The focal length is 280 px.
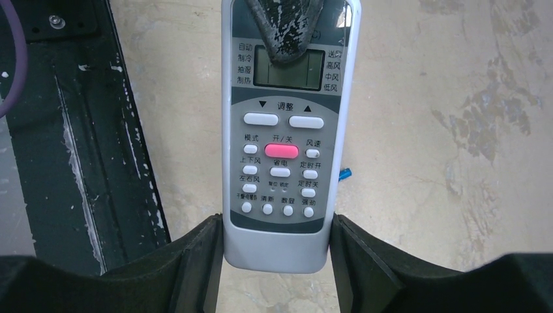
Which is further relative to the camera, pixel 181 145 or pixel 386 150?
pixel 386 150

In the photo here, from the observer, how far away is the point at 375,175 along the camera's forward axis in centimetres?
35.4

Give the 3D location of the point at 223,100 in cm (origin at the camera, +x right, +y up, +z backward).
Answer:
(-2.4, 2.4, -11.4)

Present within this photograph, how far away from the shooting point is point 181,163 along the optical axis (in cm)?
30.5

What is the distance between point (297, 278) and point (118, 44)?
32.6cm

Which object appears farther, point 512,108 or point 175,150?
point 512,108

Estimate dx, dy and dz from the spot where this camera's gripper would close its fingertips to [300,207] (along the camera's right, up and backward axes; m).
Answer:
(0.010, 0.005, 0.019)

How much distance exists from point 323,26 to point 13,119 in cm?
31.9

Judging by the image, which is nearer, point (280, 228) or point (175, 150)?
point (280, 228)

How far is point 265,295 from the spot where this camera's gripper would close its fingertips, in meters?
0.199

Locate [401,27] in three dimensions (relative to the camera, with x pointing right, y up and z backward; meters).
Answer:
(0.168, 0.188, -0.396)

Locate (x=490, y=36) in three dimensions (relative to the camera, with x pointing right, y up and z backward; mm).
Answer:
(322, 192, -431)

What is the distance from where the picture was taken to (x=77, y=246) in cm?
26.6

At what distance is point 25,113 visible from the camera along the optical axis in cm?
27.1

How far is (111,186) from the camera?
0.931 feet

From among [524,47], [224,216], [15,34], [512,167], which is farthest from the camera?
[524,47]

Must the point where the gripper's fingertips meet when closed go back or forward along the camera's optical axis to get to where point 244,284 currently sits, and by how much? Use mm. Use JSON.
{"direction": "forward", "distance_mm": 155}

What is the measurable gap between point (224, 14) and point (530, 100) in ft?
1.712

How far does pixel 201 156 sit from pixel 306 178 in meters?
0.212

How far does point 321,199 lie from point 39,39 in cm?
33.2

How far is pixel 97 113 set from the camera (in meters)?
0.290

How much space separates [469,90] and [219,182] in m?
0.376

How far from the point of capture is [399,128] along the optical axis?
1.220ft

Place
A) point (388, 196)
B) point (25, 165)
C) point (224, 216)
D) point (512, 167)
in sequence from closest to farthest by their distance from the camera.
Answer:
point (224, 216)
point (25, 165)
point (388, 196)
point (512, 167)

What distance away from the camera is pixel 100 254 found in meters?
0.271

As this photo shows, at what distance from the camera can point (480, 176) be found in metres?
0.391

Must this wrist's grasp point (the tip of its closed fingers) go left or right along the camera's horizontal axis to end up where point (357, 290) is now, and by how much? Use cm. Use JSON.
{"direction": "right", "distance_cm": 2.6}
